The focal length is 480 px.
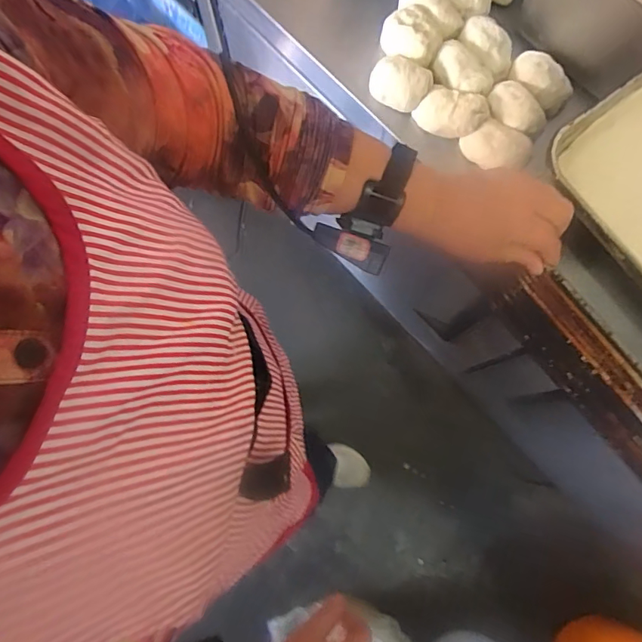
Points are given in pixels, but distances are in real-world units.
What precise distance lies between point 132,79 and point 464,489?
1.244 metres

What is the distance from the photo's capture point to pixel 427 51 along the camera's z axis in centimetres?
60.3

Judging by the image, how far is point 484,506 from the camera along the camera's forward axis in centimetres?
125.6

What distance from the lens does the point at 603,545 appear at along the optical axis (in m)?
1.163

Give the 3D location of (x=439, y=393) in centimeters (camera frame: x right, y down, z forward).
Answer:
(32.0, 19.7, 130.5)

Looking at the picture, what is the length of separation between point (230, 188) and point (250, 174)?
2.3 centimetres

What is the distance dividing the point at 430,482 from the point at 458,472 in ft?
0.261

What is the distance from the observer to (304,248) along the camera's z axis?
1409mm

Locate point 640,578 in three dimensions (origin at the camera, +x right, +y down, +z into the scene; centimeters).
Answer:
(74.0, 59.8, 111.9)

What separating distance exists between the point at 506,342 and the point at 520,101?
398mm

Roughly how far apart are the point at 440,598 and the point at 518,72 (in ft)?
4.185

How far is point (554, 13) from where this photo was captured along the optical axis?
1.978 feet

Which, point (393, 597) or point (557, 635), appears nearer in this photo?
point (557, 635)

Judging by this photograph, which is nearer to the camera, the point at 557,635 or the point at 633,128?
the point at 633,128

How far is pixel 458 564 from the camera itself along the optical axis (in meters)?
1.238

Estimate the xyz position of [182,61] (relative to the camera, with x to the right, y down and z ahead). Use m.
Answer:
(-0.093, -0.174, 0.324)

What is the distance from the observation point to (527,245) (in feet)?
1.286

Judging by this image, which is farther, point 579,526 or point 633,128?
point 579,526

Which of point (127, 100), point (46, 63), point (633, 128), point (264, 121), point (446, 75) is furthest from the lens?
point (446, 75)

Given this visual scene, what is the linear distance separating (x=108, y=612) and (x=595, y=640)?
1292mm

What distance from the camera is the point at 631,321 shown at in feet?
1.422

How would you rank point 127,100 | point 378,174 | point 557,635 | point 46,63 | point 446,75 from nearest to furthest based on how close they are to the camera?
point 46,63 → point 127,100 → point 378,174 → point 446,75 → point 557,635

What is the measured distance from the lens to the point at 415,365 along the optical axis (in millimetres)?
1333
